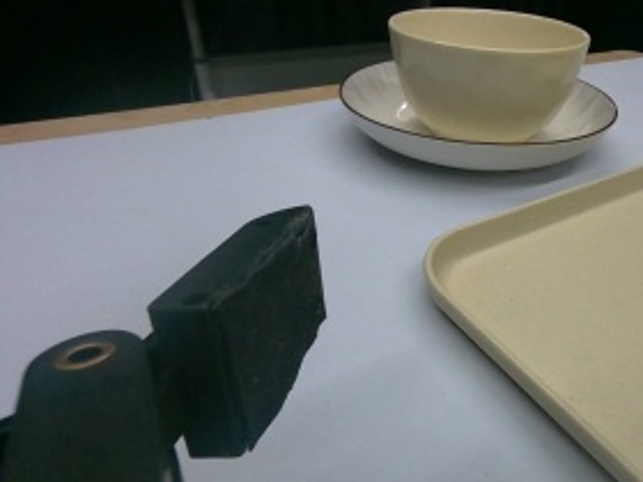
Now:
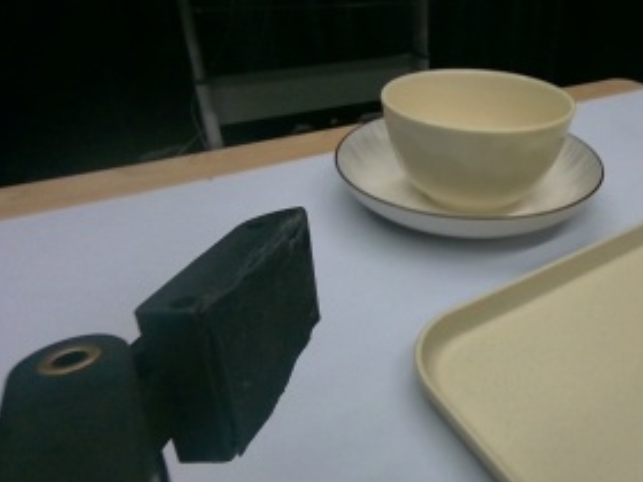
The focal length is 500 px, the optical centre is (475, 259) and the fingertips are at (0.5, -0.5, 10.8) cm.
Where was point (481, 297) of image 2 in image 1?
[491, 217]
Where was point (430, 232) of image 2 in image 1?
[438, 164]
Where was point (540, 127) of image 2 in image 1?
[553, 50]
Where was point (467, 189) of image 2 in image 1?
[477, 119]
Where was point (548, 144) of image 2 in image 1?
[561, 74]
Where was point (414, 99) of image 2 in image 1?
[422, 27]
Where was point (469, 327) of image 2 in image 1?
[480, 247]
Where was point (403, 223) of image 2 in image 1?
[410, 155]
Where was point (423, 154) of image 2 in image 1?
[432, 82]
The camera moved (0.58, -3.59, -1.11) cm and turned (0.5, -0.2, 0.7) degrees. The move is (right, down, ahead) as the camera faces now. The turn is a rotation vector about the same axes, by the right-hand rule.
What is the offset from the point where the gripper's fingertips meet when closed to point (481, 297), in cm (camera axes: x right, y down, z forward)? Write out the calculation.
Match in image 1: (491, 217)
Lens distortion: small
With the camera's turn undone = (491, 217) rotated by (-0.5, 0.2, -0.7) degrees = (492, 221)
Parallax in y = 221 - 297 = -76 px
Pixels from centre = 221 - 259 = -38 px
Depth = (focal length · move down - pixels from centre · move ahead) / parallax = (500 · (-3.59) - (-38) · (-1.11)) / (-76) = (-1795 - 42.18) / (-76) = -1837.18 / (-76) = 24.2 cm
Right of the camera = (x - centre x) · depth / focal length = (481 - 475) · 24.2 / 500 = 0.3 cm
Down from the camera = (y - centre y) · depth / focal length = (297 - 259) · 24.2 / 500 = 1.8 cm
Offset = (right, down, depth) - fingertips = (0.3, 1.8, 24.2) - (0.5, -0.5, 10.8) = (-0.2, 2.3, 13.4) cm
Would closing now pinch that exact spot? no
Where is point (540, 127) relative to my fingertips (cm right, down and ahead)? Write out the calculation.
Match in image 1: (553, 50)
Lens distortion: small
With the camera's turn undone = (553, 50) rotated by (-0.5, 0.2, -0.7) degrees = (552, 54)
Parallax in y = 54 - 127 = -73 px
Pixels from centre = 54 - 259 = -205 px
Depth = (focal length · move down - pixels from centre · move ahead) / parallax = (500 · (-3.59) - (-205) · (-1.11)) / (-73) = (-1795 - 227.55) / (-73) = -2022.55 / (-73) = 27.7 cm
Right of the camera = (x - centre x) · depth / focal length = (540 - 475) · 27.7 / 500 = 3.6 cm
Down from the camera = (y - centre y) · depth / focal length = (127 - 259) · 27.7 / 500 = -7.3 cm
Offset = (right, down, depth) - fingertips = (3.6, -7.3, 27.7) - (0.5, -0.5, 10.8) = (3.1, -6.8, 16.9) cm
Would closing now pinch that exact spot? no
